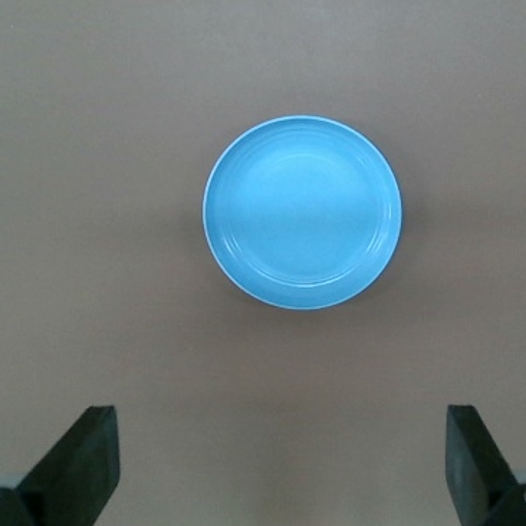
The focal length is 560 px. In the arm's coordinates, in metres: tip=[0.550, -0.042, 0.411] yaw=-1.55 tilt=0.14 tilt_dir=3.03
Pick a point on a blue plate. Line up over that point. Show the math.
Blue plate: pixel (303, 197)
Where the gripper would land: (316, 178)
Offset right in the image ≈ -0.012 m
Offset up in the image ≈ -0.019 m
Image right, in the arm's axes = (cos(yaw), sin(yaw)) = (cos(-1.55), sin(-1.55)) = (0.021, -1.000)
Image up, in the arm's axes = (-sin(yaw), cos(yaw)) = (1.000, 0.021)
Move = offset right × image right + offset up × image up = -0.012 × (0.021, -1.000) + (-0.019) × (1.000, 0.021) = (-0.019, 0.012) m
New position = tip + move = (0.550, -0.042) + (-0.019, 0.012) = (0.531, -0.030) m
Distance to move = √((-0.019)² + 0.012²) = 0.022 m
Lined up to begin with (within 0.02 m)? 0.022 ≥ 0.02, so no
